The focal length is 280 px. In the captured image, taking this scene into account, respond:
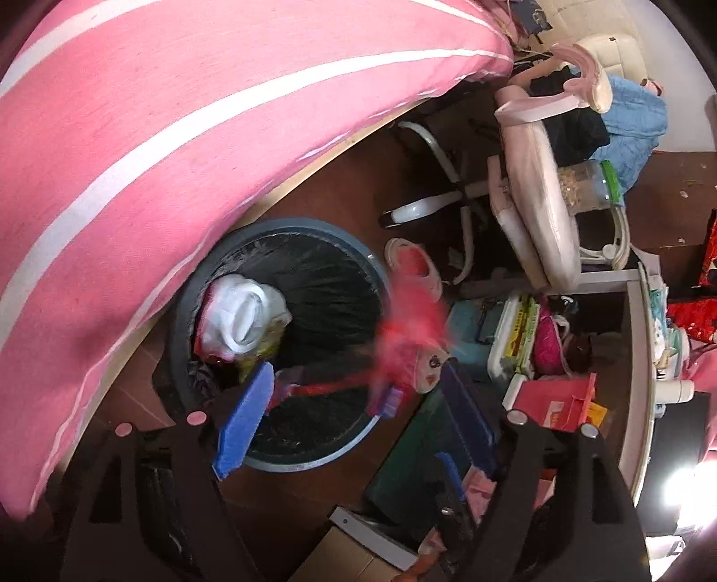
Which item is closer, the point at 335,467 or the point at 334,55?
the point at 334,55

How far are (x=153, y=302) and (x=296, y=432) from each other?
0.881 feet

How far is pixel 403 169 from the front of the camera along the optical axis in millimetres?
847

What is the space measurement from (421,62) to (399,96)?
0.180ft

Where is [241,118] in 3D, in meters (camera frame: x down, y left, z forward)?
(-0.075, 0.050, 0.095)

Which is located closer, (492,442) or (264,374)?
(492,442)

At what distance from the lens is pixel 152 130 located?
0.06 m

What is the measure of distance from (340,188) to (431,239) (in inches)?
15.12

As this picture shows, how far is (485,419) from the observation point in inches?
2.91

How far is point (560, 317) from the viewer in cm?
70.7

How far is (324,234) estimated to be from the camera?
0.957ft

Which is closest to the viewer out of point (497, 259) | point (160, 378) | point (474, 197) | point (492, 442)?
point (492, 442)

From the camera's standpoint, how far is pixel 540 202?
0.41 metres

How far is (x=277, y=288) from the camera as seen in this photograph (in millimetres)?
456

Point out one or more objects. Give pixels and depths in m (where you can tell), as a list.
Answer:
- blue-grey trash bin (313,462): 0.263 m
- blurred red snack wrapper (403,340)

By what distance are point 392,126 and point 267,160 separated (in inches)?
33.36

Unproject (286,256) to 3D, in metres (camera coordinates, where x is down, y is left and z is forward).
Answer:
(-0.045, 0.089, 0.344)

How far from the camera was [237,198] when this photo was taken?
4.74 inches
